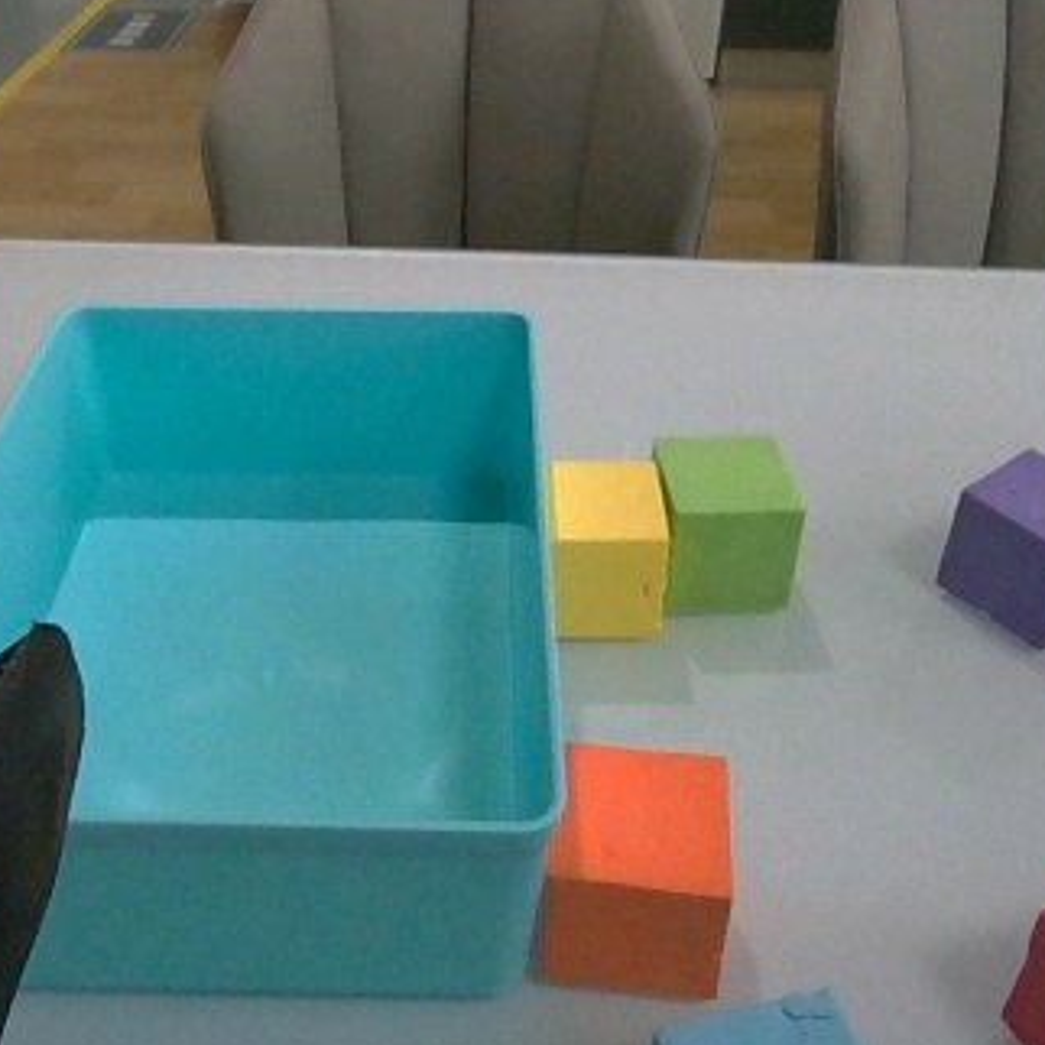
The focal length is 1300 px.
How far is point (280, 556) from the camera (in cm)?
65.4
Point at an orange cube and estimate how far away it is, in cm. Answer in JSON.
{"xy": [640, 858], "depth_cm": 42.9}
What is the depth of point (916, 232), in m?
1.155
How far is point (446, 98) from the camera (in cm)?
120.0
